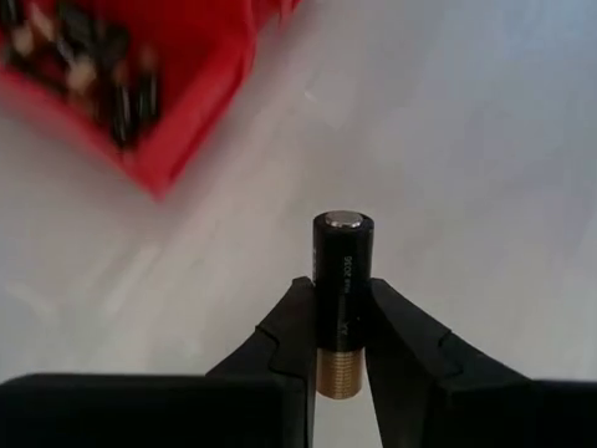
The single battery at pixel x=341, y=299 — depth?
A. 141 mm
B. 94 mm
B. 94 mm
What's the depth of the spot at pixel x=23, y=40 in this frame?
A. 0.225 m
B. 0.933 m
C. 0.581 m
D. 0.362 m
A. 0.225 m
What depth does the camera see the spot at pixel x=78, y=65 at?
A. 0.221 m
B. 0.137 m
A. 0.221 m
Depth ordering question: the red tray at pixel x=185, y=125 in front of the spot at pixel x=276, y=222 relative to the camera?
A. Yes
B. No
A. Yes
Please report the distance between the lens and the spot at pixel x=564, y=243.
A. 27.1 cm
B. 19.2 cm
A. 27.1 cm
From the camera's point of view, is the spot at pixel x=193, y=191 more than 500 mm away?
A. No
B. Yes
A. No
